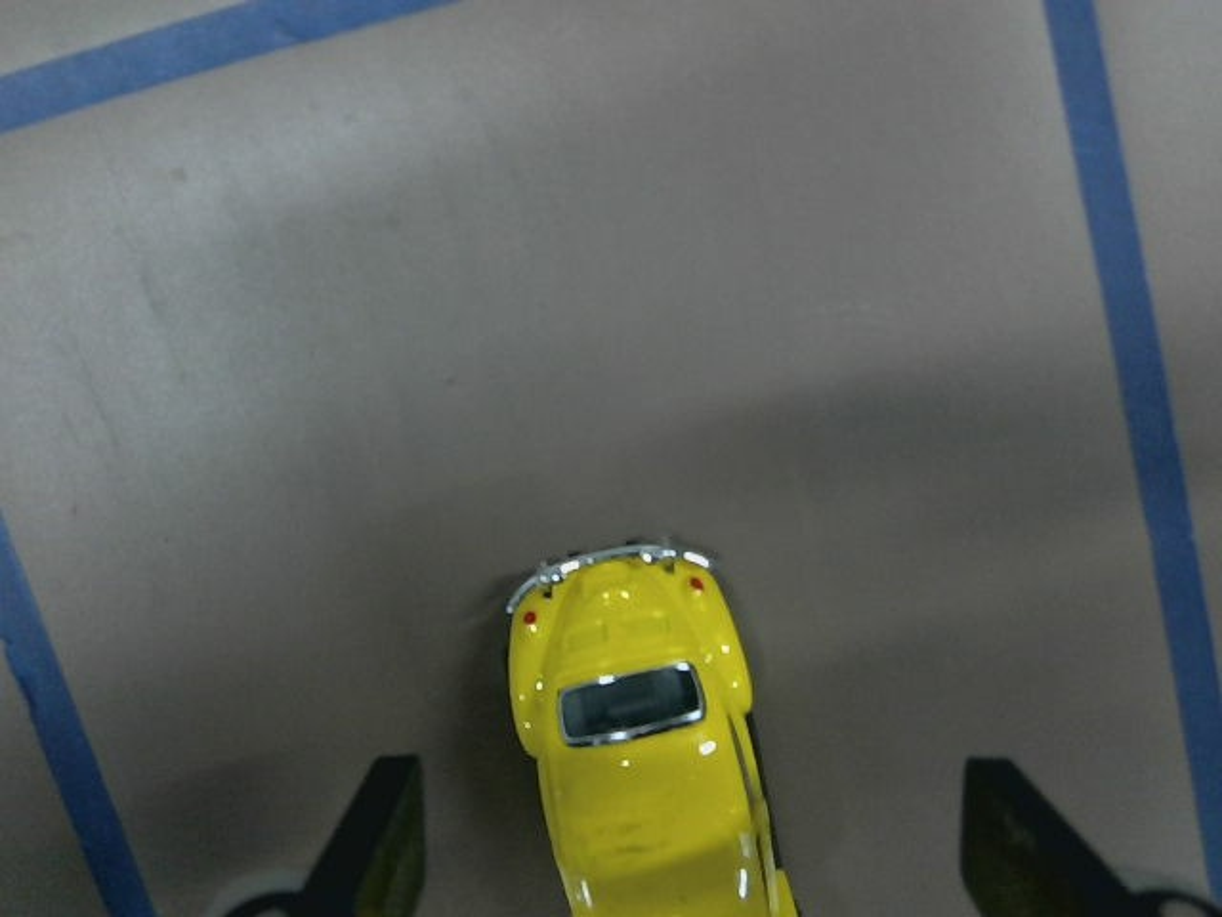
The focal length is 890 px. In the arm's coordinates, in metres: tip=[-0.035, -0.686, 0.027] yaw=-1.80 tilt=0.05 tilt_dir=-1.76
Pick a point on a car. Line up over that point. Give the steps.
Car: pixel (631, 679)
Where the gripper would land: (684, 779)
Offset right in the image ≈ -0.009 m
Offset up in the image ≈ 0.018 m
Image right, in the arm's axes = (cos(yaw), sin(yaw)) = (cos(-1.80), sin(-1.80)) = (-0.227, -0.974)
Image up, in the arm's axes = (-sin(yaw), cos(yaw)) = (0.974, -0.227)
Move = offset right * image right + offset up * image up = -0.009 * (-0.227, -0.974) + 0.018 * (0.974, -0.227) = (0.020, 0.005) m
Target = tip + move = (-0.035, -0.686) + (0.020, 0.005) = (-0.015, -0.681) m
Distance to move = sqrt(0.020^2 + 0.005^2) = 0.021 m
Lined up already (within 0.02 m)? 0.021 >= 0.02, so no
